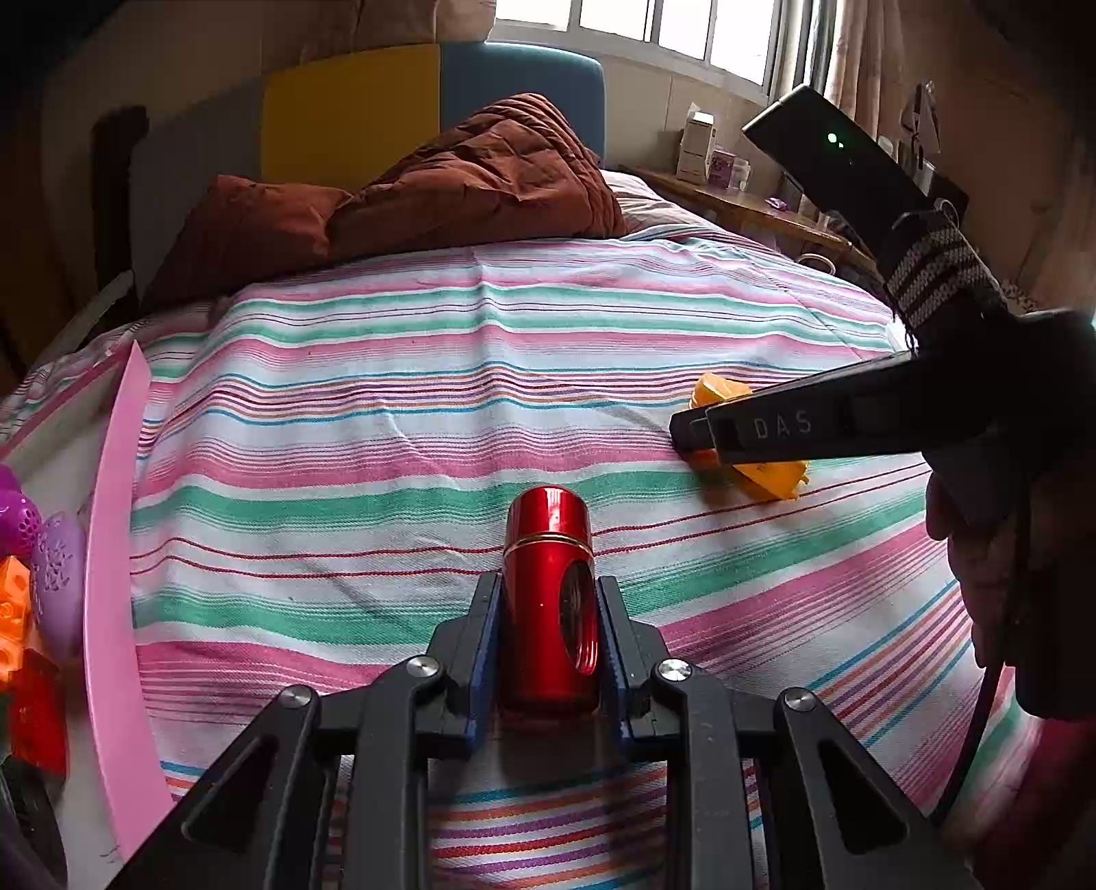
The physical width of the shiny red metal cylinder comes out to 24 mm.
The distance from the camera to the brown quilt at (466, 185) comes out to 298 mm.
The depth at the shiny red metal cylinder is 103 mm.
